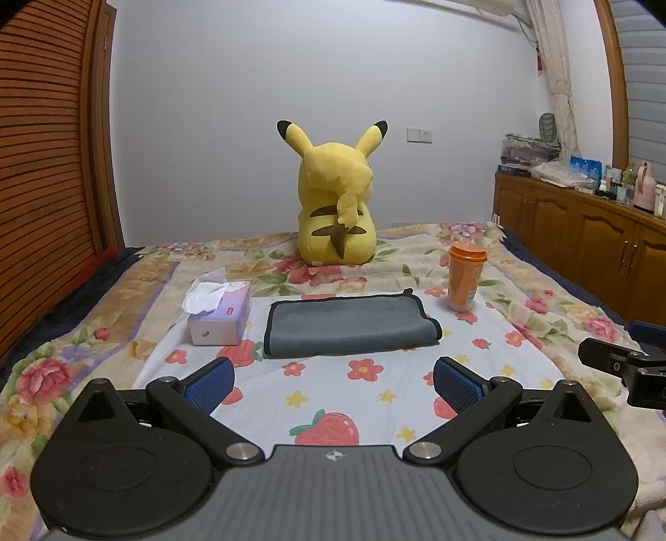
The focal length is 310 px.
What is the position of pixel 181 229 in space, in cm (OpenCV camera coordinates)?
(-99.3, -37.4, 177.9)

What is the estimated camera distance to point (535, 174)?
1485mm

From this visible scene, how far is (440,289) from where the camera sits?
727 millimetres

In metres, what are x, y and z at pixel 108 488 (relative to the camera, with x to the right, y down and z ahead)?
(-0.043, 0.038, 0.037)

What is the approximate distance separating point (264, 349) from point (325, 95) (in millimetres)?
1641

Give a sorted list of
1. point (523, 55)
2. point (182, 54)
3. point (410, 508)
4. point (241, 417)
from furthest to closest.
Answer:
point (523, 55), point (182, 54), point (241, 417), point (410, 508)

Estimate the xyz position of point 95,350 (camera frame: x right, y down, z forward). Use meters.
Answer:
(-0.467, 0.120, 0.458)

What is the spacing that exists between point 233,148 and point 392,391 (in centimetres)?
169.7

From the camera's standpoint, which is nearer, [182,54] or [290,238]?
[290,238]

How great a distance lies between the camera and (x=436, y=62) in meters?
1.517

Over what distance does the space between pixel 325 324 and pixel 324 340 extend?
6.2 centimetres

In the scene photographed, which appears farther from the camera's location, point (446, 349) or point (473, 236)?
point (473, 236)

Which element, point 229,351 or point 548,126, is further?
point 548,126

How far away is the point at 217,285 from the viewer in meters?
0.580

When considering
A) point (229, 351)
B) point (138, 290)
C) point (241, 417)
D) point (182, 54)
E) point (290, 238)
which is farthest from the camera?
point (182, 54)

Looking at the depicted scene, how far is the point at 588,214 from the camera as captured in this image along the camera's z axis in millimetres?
1104

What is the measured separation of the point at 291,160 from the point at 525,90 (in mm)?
1786

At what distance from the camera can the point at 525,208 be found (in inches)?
63.95

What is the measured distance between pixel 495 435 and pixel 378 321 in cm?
50.7

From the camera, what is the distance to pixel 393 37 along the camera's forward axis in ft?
4.695

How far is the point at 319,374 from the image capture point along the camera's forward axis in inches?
17.84

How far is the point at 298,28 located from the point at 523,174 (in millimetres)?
1659

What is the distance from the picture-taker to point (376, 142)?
92.2 centimetres
